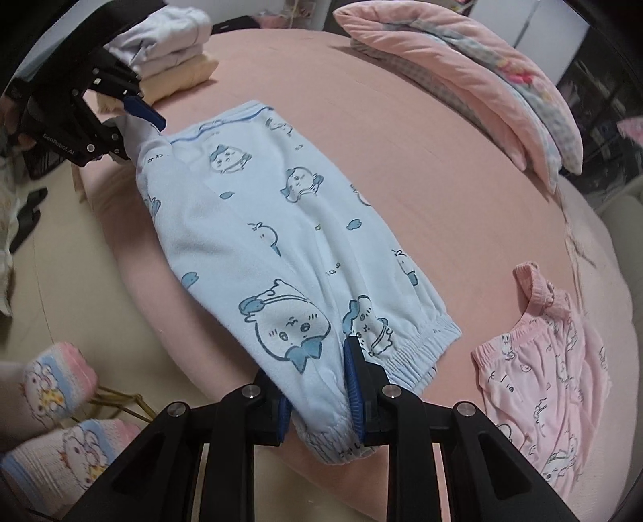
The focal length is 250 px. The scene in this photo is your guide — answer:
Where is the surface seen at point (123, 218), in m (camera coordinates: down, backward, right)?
(-0.058, -0.176, -0.188)

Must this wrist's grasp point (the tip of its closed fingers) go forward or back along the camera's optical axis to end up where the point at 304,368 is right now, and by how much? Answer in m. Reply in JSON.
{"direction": "back", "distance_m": 0.030}

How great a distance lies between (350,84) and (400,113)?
0.454 feet

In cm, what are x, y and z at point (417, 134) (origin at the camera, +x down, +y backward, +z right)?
(-27.3, -38.0, 18.4)

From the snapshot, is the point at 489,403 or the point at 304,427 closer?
the point at 304,427

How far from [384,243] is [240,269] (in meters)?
0.11

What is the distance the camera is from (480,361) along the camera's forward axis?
0.628 ft

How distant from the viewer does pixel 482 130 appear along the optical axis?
569 millimetres

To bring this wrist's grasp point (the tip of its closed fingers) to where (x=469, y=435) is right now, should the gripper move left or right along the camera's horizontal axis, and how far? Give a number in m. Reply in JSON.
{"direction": "right", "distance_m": 0.042}

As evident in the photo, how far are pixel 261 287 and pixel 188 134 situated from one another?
0.24 meters

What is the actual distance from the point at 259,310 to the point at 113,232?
7.16 inches

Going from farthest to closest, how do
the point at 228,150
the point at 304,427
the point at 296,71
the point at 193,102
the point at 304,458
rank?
the point at 296,71 > the point at 193,102 > the point at 228,150 > the point at 304,458 > the point at 304,427

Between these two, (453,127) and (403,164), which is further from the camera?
(453,127)

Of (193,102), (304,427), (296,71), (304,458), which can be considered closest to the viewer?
(304,427)

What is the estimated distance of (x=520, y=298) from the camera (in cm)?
25.6

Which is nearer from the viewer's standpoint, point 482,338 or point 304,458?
point 304,458

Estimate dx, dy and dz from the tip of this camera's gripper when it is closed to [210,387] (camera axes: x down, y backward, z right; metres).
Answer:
(0.037, -0.015, -0.075)

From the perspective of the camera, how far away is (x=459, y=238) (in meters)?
0.27

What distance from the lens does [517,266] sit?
0.887ft

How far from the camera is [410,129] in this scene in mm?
381

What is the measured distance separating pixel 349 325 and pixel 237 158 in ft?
0.59

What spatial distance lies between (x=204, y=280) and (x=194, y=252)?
0.059ft

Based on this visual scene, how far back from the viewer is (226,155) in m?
0.20

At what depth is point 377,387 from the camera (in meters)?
0.08

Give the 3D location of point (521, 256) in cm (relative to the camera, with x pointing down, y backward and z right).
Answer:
(-3.7, -30.5, 33.4)

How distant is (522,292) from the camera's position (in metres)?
0.26

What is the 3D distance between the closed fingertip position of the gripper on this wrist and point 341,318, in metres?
0.03
